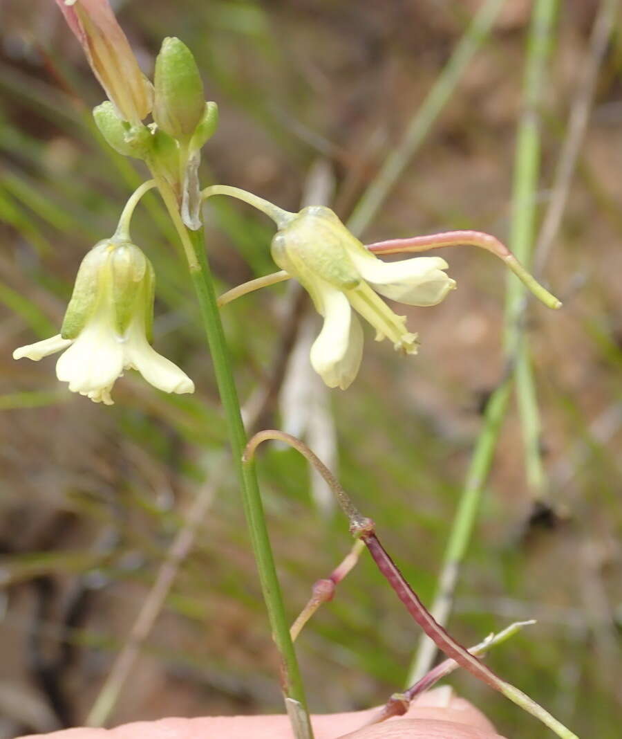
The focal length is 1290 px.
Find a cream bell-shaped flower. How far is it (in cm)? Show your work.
Location: (352, 288)
Edges: (283, 219), (416, 351)
Span in the image = √((416 - 283)² + (351 - 219)²) = 187 px
Real span ≈ 1.5 cm
Distance from the camera = focal length · real span / span in the image = 1290 · 1.5 / 187 = 10.3 cm
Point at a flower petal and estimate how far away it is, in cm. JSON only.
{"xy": [406, 278], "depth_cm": 10.3}
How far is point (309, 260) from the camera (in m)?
0.103
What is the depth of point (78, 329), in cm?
10.3
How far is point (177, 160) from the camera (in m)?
0.104
